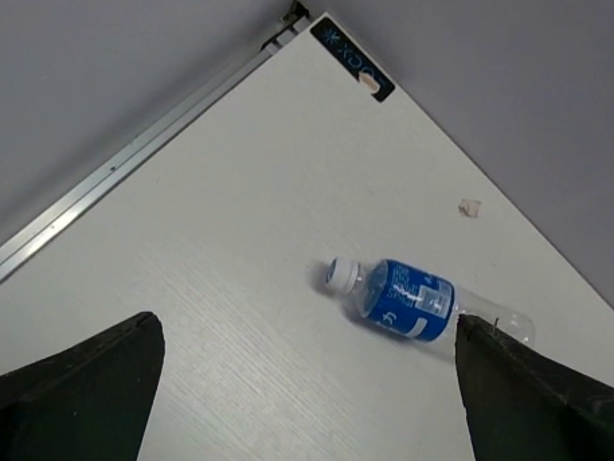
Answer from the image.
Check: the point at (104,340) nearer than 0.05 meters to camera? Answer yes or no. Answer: No
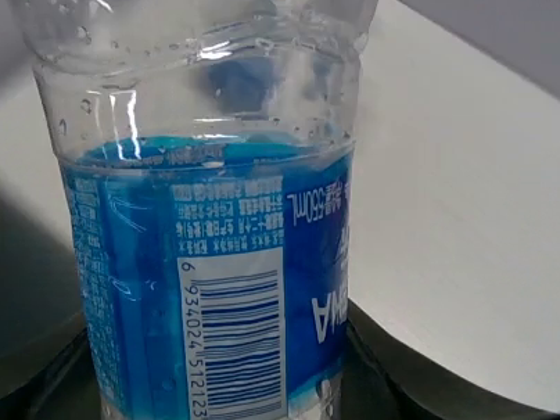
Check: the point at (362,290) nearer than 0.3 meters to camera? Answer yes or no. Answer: No
